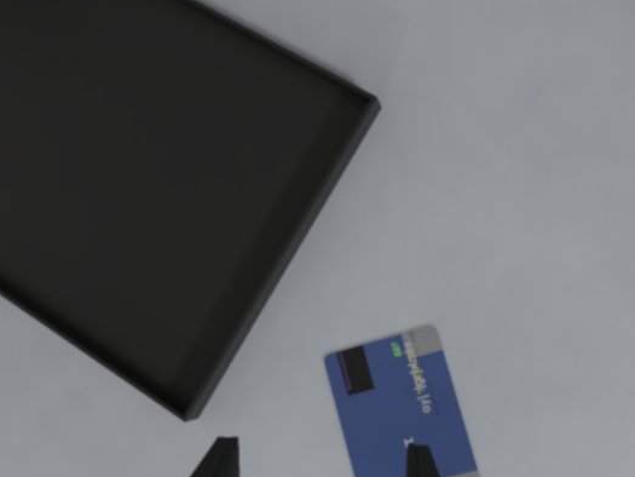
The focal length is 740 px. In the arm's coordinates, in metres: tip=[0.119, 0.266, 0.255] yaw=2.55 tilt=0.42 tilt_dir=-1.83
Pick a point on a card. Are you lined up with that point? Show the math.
Card: at (398, 412)
Where the gripper would land: (405, 400)
Gap right in the image ≈ -0.002 m
Gap up in the image ≈ -0.005 m
Image right, in the arm's axes = (cos(yaw), sin(yaw)) = (cos(2.55), sin(2.55)) = (-0.830, 0.558)
Image up, in the arm's axes = (-sin(yaw), cos(yaw)) = (-0.558, -0.830)
Move = gap right × image right + gap up × image up = -0.002 × (-0.830, 0.558) + (-0.005) × (-0.558, -0.830) = (0.004, 0.003) m
Target = tip + move = (0.119, 0.266) + (0.004, 0.003) = (0.123, 0.269) m
Distance to move = √(0.004² + 0.003²) = 0.005 m
Lined up (within 0.02 m)? 0.005 < 0.02, so yes
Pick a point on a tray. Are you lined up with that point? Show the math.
Tray: at (93, 155)
Where the gripper would land: (405, 400)
Gap right in the image ≈ -0.158 m
Gap up in the image ≈ 0.114 m
Image right, in the arm's axes = (cos(yaw), sin(yaw)) = (cos(2.55), sin(2.55)) = (-0.830, 0.558)
Image up, in the arm's axes = (-sin(yaw), cos(yaw)) = (-0.558, -0.830)
Move = gap right × image right + gap up × image up = -0.158 × (-0.830, 0.558) + 0.114 × (-0.558, -0.830) = (0.068, -0.183) m
Target = tip + move = (0.119, 0.266) + (0.068, -0.183) = (0.187, 0.083) m
Distance to move = √(0.068² + (-0.183)²) = 0.195 m
Lined up (within 0.02 m)? 0.195 ≥ 0.02, so no
